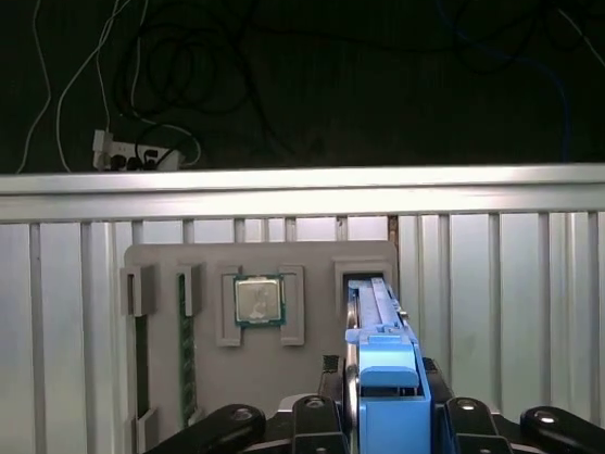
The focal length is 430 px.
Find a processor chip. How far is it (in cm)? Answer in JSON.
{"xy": [259, 301], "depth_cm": 31.5}
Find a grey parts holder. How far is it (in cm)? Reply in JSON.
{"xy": [211, 361], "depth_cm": 32.7}
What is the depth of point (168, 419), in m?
0.32
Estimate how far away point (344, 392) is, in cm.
12.9
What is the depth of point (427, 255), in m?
0.34
